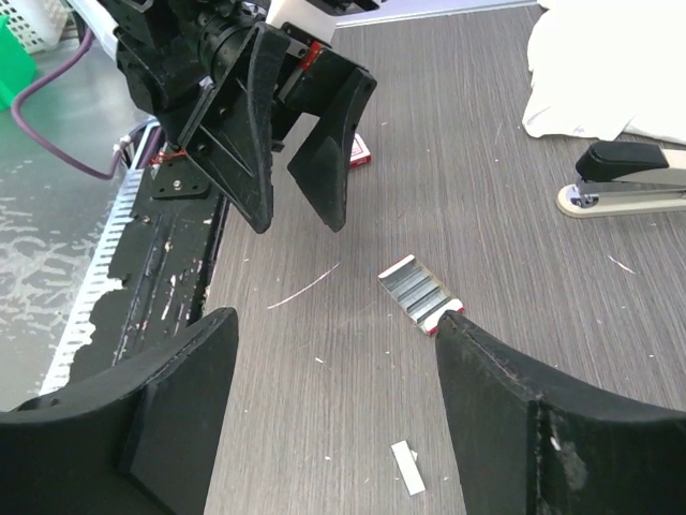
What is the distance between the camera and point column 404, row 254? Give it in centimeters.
~43.7 centimetres.
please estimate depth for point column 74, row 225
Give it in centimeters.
~52.4 centimetres.
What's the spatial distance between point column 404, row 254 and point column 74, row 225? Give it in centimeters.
~37.5 centimetres.
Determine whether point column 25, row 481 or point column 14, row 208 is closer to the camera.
Point column 25, row 481.
